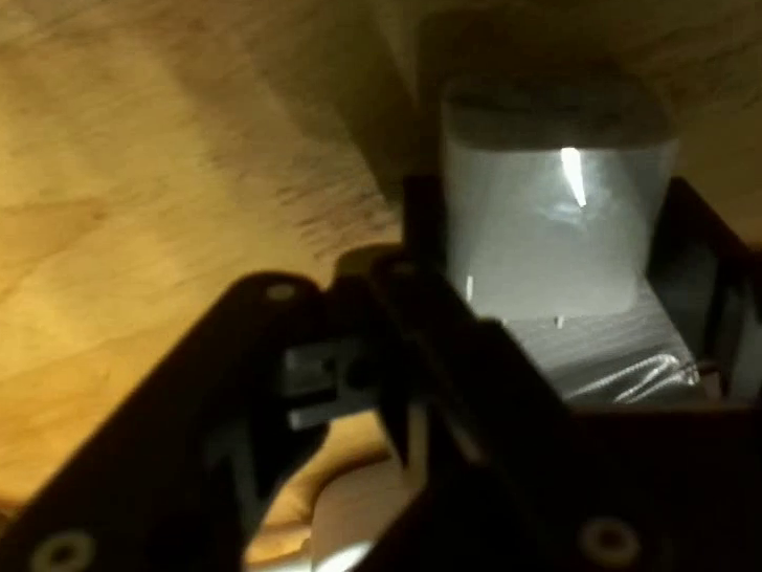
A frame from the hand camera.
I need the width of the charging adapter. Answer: approximately 4 cm
